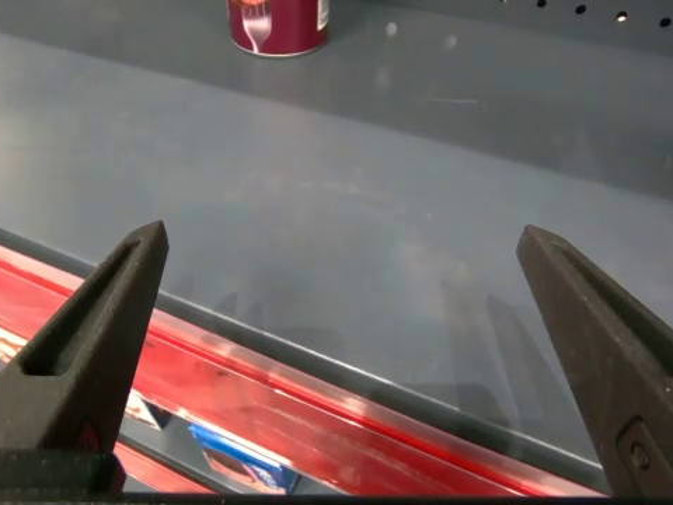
Estimate the camera's range to pixel (345, 274). In cm, please. 18 cm
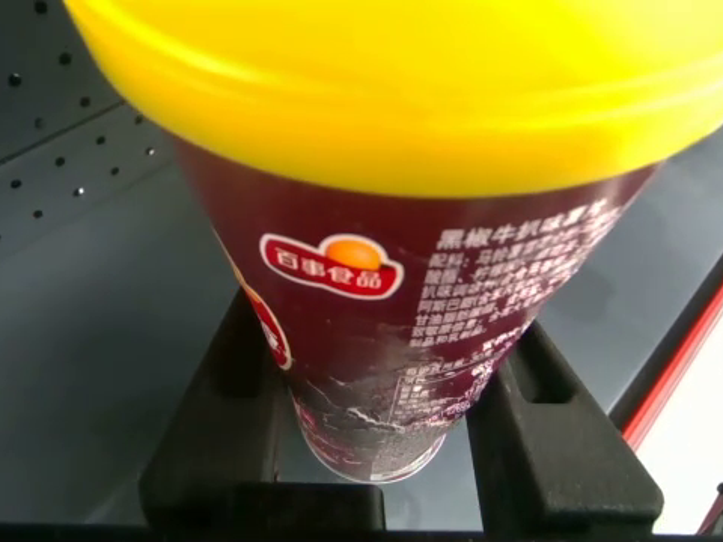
Estimate the camera's range to pixel (577, 306). In cm, please. 29 cm
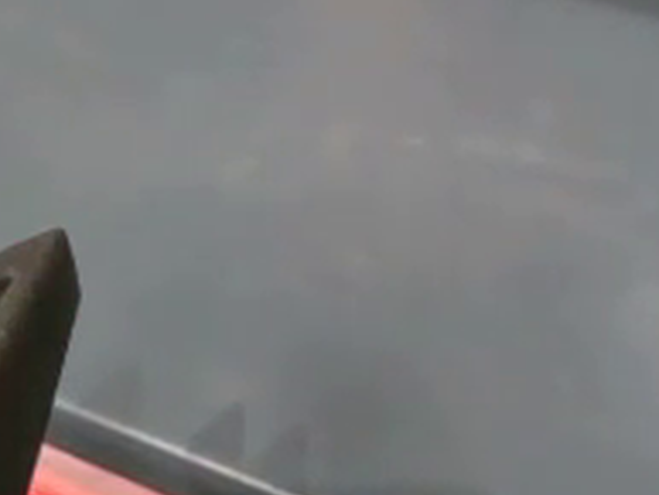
Estimate the camera's range to pixel (565, 206). In cm, please. 20 cm
